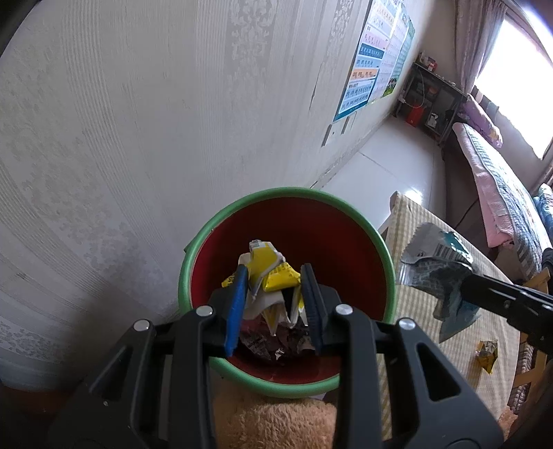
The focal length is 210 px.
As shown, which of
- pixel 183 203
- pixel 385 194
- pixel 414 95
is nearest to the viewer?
pixel 183 203

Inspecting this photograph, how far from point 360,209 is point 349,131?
371mm

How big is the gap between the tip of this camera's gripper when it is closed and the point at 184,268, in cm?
11.4

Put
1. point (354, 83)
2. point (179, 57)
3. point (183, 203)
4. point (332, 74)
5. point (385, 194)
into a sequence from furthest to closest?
point (385, 194) → point (354, 83) → point (332, 74) → point (183, 203) → point (179, 57)

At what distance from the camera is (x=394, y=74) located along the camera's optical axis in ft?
3.151

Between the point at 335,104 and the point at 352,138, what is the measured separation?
1.577 feet

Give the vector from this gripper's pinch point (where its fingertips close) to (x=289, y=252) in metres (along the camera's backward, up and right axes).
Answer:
(-0.221, -0.024, 0.024)

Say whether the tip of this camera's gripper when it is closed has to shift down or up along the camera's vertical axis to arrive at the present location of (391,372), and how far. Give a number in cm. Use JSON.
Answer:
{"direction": "down", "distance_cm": 2.2}

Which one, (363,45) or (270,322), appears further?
(363,45)

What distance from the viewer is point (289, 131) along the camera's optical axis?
17.15 inches

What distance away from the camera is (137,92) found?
0.143 meters

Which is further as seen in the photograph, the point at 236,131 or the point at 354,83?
the point at 354,83

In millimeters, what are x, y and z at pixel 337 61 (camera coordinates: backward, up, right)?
(-391, 369, 147)

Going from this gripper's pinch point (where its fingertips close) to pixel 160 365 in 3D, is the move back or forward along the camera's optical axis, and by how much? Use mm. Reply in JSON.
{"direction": "back", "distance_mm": 73}

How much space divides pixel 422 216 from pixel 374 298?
219mm

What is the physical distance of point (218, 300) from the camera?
0.088m

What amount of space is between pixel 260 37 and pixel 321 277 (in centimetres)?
37.4

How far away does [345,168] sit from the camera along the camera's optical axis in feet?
3.674

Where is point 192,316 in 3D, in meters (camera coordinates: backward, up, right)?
(-0.073, -0.039, -0.033)

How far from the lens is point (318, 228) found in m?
0.303

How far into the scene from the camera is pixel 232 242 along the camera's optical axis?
0.294 m

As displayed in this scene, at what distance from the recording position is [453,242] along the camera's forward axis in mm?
110

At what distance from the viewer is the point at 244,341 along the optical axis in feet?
0.956

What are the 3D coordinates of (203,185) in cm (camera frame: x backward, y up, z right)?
(-31.8, 4.9, -11.3)

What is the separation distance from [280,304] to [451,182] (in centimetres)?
162.0

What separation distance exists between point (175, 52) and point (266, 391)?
1.040 ft

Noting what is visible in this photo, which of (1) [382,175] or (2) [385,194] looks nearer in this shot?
(2) [385,194]
